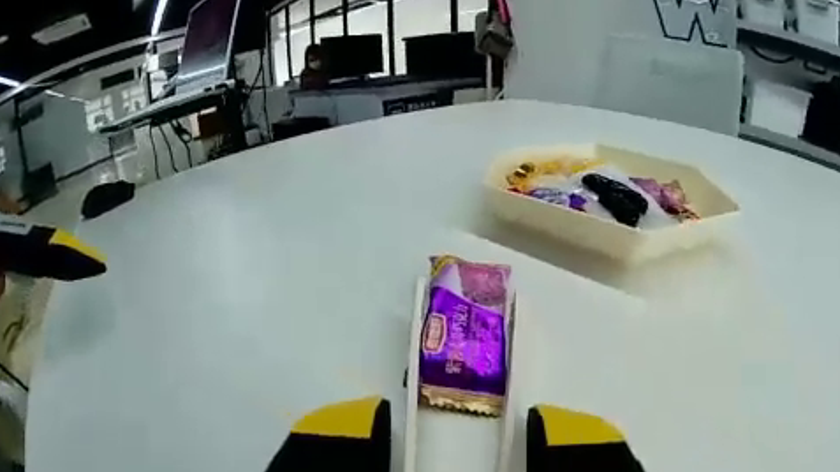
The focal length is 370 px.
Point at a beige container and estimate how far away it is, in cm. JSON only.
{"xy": [633, 245], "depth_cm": 18.6}
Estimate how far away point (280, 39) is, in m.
4.675
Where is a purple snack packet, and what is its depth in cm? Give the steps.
Position in the image: (464, 340)
Edges: (422, 333), (508, 337)
Span in pixels = √((508 − 422)² + (337 − 333)²) = 86 px
True span ≈ 3.4 cm
Distance from the camera = focal length × true span ÷ span in pixels = 370 × 3.4 ÷ 86 = 14.6 cm
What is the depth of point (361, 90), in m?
2.122
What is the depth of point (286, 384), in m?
0.135
